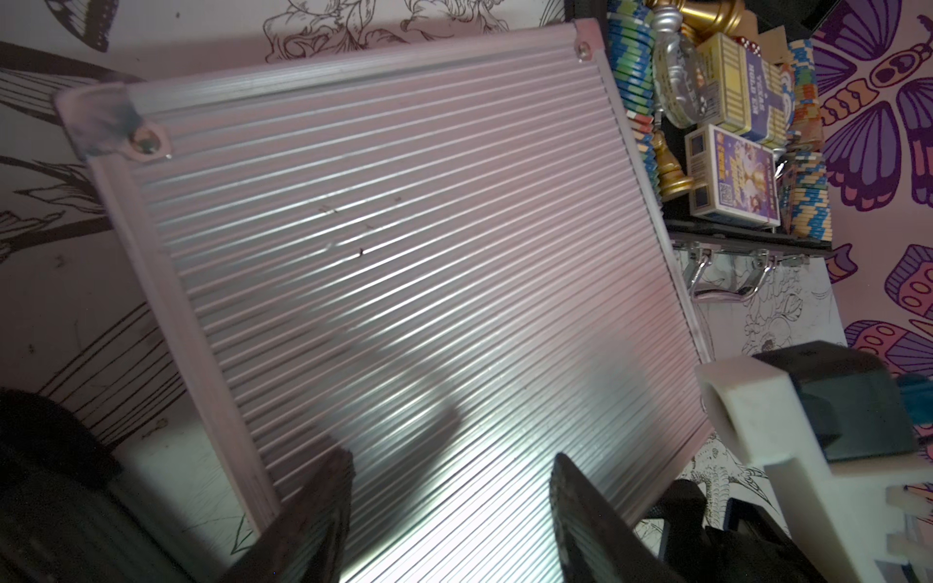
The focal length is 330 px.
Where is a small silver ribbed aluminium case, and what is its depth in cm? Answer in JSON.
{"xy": [387, 221], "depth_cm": 11.1}
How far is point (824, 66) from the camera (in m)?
0.37
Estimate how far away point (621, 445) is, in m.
0.14
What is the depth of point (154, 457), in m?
0.13
